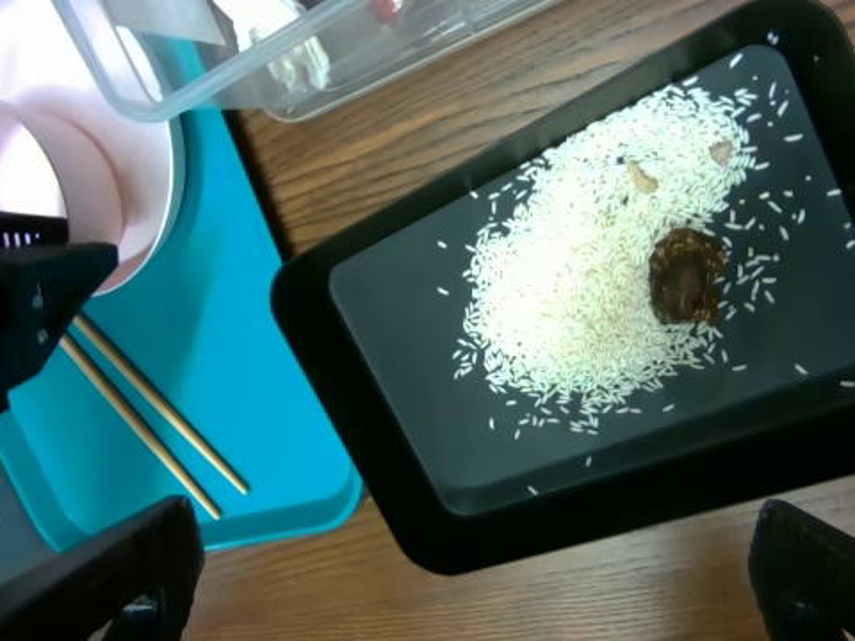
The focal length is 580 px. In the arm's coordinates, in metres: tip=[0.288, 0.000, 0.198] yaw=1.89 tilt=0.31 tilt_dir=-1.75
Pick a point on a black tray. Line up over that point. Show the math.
Black tray: pixel (768, 430)
Where the gripper would land: (586, 278)
Error right in the image: about 0.091 m
Error up in the image: about -0.067 m
Image right, in the arm's axes = (cos(yaw), sin(yaw)) = (cos(1.89), sin(1.89)) = (-0.314, 0.949)
Image up, in the arm's axes = (-sin(yaw), cos(yaw)) = (-0.949, -0.314)
Move = error right * image right + error up * image up = 0.091 * (-0.314, 0.949) + (-0.067) * (-0.949, -0.314) = (0.035, 0.107) m
New position = tip + move = (0.288, 0.000) + (0.035, 0.107) = (0.323, 0.107) m
Distance to move = sqrt(0.035^2 + 0.107^2) = 0.113 m
Lined up before moving (within 0.02 m)? 0.113 >= 0.02, so no
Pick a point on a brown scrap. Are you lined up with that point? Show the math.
Brown scrap: pixel (688, 255)
Where the gripper would land: (586, 278)
Error right in the image: about 0.046 m
Error up in the image: about 0.015 m
Image right, in the arm's axes = (cos(yaw), sin(yaw)) = (cos(1.89), sin(1.89)) = (-0.314, 0.949)
Image up, in the arm's axes = (-sin(yaw), cos(yaw)) = (-0.949, -0.314)
Move = error right * image right + error up * image up = 0.046 * (-0.314, 0.949) + 0.015 * (-0.949, -0.314) = (-0.029, 0.039) m
New position = tip + move = (0.288, 0.000) + (-0.029, 0.039) = (0.259, 0.039) m
Distance to move = sqrt((-0.029)^2 + 0.039^2) = 0.049 m
Lined up (within 0.02 m)? 0.049 >= 0.02, so no
